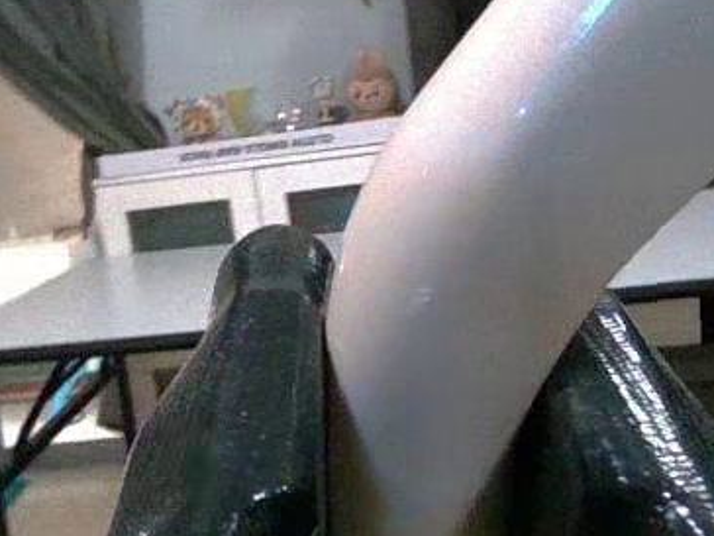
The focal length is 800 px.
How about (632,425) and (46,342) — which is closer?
(632,425)

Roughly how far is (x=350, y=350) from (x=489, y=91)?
0.080 ft

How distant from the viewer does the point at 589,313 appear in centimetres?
7.2

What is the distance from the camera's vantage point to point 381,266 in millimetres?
66

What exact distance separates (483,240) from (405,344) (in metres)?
0.011

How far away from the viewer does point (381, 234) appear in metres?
0.066

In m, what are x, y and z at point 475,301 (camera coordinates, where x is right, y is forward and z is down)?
(0.009, 0.062, 0.002)

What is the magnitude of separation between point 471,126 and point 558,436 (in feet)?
0.080

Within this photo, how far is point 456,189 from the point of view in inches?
2.41

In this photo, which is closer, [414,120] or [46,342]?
[414,120]

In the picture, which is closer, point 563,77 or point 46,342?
point 563,77

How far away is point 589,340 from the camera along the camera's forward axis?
0.068 meters

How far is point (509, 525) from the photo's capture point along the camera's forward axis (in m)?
0.073

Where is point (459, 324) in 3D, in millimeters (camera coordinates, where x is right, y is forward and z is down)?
(8, 63, 4)

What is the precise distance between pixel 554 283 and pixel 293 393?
22 millimetres

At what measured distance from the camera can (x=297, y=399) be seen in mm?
63

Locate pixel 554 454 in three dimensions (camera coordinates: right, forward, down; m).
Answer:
(0.015, 0.062, 0.014)

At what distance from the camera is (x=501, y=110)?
0.060m

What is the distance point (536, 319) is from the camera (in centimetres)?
6.3
